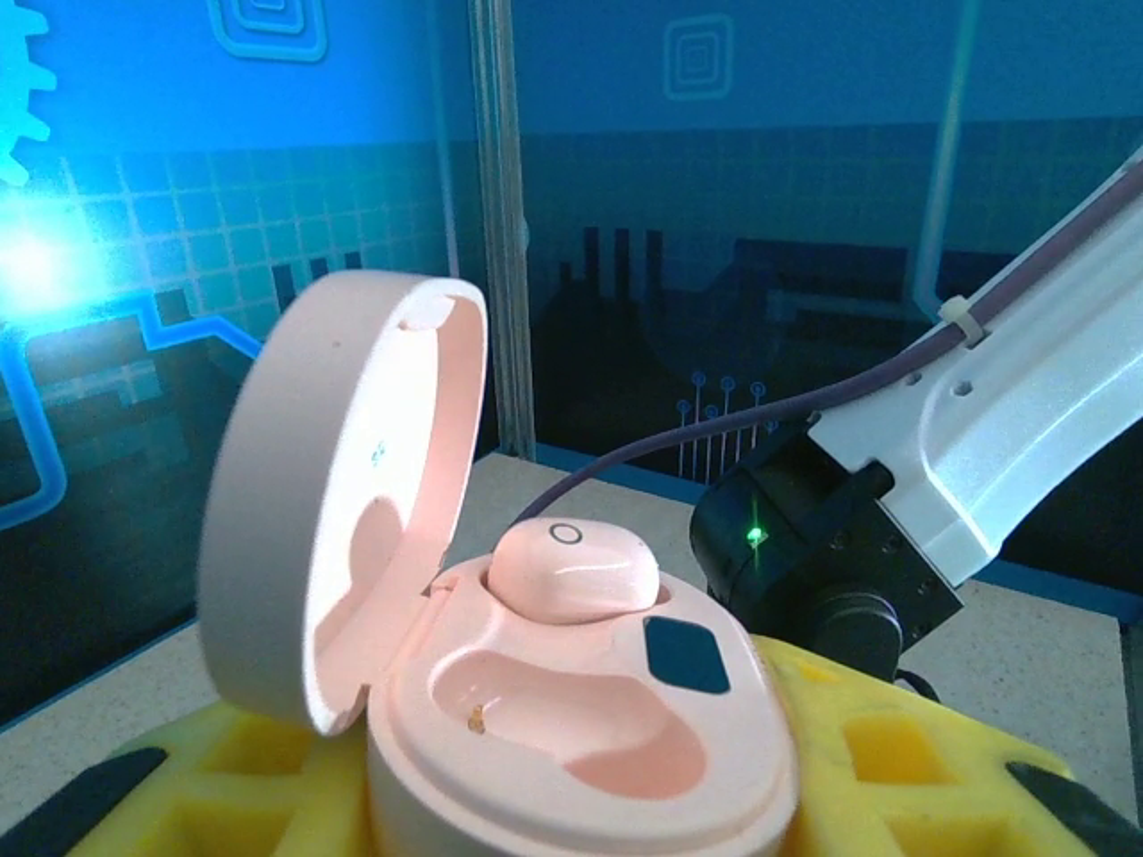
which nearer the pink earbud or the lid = the lid
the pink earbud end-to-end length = 2.1 cm
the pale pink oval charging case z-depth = 6.2 cm
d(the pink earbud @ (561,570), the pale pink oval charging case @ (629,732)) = 2.2 cm
